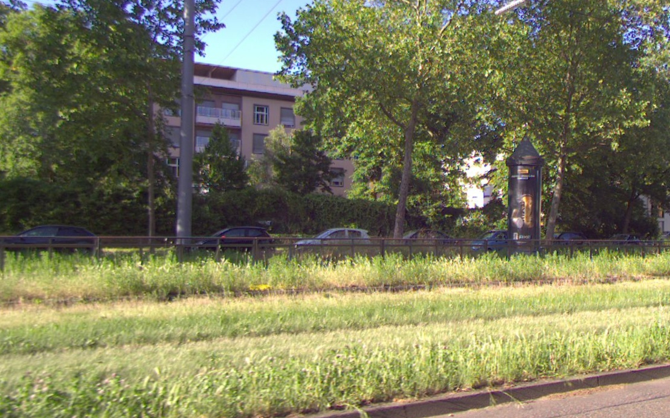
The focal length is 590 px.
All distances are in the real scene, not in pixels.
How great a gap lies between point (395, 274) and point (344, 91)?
579 inches

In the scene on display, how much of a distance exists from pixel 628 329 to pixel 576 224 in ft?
150

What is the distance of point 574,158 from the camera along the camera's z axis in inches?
1566

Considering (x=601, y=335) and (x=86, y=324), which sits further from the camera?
(x=86, y=324)

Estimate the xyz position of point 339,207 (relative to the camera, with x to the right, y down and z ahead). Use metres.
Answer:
(0.41, -0.10, 41.50)

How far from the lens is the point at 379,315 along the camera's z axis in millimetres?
7982

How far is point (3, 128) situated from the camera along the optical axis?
48.7 m

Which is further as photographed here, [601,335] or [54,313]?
[54,313]

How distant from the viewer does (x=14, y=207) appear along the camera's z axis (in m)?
33.8

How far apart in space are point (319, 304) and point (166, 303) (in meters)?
2.31

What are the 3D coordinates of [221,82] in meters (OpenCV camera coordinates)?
(-13.36, -14.52, 74.14)

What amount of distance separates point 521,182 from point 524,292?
15.9m

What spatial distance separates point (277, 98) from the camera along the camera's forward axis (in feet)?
256

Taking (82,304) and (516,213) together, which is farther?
(516,213)

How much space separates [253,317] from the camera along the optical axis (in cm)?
758

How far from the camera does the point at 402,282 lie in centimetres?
1196

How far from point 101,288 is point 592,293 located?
8352 mm

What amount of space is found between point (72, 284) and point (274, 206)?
29.9 meters

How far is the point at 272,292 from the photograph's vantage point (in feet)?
35.7

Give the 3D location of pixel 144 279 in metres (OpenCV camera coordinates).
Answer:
(-3.21, 1.17, 10.69)

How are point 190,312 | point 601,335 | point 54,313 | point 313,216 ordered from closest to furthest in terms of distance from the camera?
point 601,335 → point 190,312 → point 54,313 → point 313,216

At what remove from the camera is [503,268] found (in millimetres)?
13288

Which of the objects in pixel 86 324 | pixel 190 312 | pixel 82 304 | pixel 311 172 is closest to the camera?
pixel 86 324
